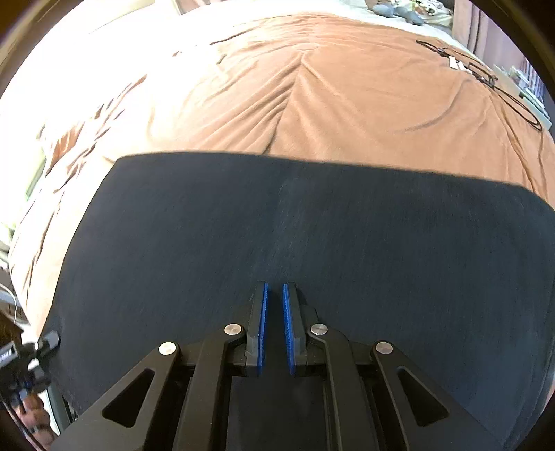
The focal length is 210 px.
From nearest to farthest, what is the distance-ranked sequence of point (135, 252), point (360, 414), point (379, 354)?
1. point (360, 414)
2. point (379, 354)
3. point (135, 252)

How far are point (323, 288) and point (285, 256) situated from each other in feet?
0.10

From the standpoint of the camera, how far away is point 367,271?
12.9 centimetres

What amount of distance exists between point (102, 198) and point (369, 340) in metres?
0.30

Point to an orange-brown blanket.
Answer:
(330, 86)

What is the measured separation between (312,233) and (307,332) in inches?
2.95

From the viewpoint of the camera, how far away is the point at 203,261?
0.498 feet

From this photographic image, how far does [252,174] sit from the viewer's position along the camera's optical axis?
17.6 centimetres

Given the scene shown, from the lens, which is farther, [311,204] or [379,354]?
[311,204]

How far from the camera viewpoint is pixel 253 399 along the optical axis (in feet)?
0.34

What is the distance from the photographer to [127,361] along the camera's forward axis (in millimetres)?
124

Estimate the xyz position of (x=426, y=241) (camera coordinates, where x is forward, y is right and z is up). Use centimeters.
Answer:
(12.8, 10.3, -0.5)

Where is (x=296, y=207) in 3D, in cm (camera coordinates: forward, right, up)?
(15.4, 1.3, 1.9)

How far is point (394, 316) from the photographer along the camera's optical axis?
0.375 ft

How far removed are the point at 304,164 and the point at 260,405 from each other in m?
0.17

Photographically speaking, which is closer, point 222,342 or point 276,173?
point 222,342

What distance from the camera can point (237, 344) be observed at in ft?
0.25

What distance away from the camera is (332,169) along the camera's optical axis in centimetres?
16.1
